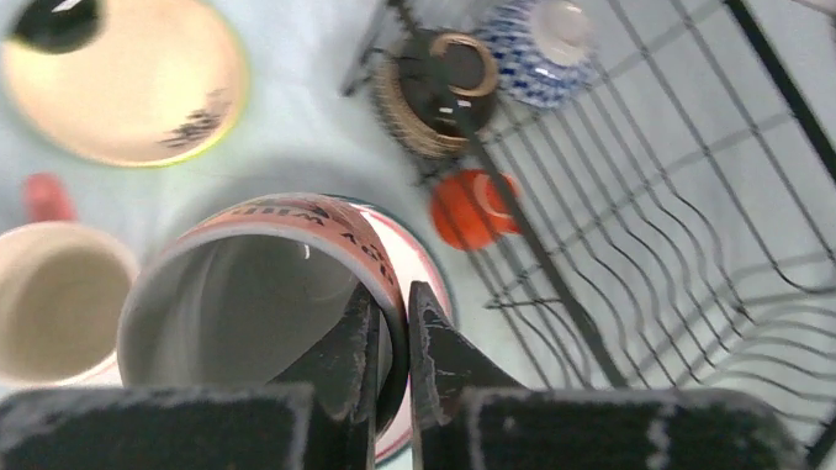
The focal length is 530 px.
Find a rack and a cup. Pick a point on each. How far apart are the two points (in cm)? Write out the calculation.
Rack: at (702, 269), depth ≈ 55.3 cm
Cup: at (238, 300), depth ≈ 16.3 cm
Difference in the image plane ≈ 36.2 cm
Depth difference = 55.3 - 16.3 = 39.0 cm
Distance = √(difference in the image plane² + depth difference²) = √(36.2² + 39.0²) = 53.2 cm
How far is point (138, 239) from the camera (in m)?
0.371
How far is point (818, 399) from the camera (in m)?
0.575
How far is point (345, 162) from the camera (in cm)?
44.4
